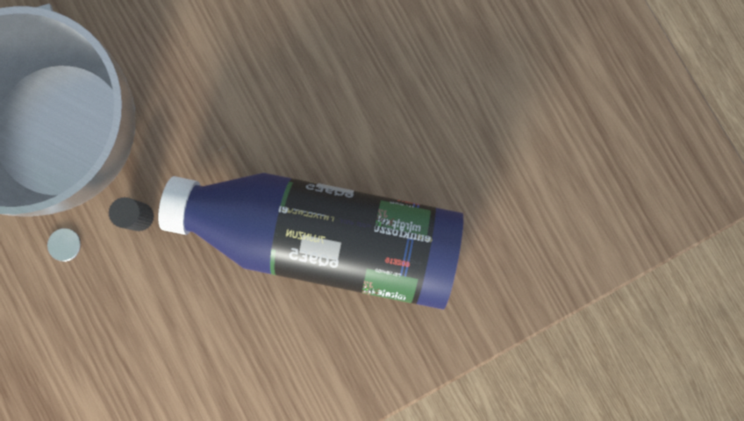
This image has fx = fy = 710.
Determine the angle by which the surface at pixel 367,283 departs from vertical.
About 37 deg
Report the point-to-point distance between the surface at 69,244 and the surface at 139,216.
About 2.2 in
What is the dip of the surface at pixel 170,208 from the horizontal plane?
About 13 deg
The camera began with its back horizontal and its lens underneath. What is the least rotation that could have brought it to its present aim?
About 6 deg
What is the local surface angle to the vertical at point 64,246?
About 90 deg
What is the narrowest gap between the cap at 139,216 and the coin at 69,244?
About 1.1 in
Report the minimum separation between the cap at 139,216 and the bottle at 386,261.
About 0.6 in
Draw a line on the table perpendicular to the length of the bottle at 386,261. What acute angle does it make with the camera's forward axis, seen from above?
About 12 deg
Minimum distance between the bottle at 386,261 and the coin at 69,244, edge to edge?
About 2.3 in
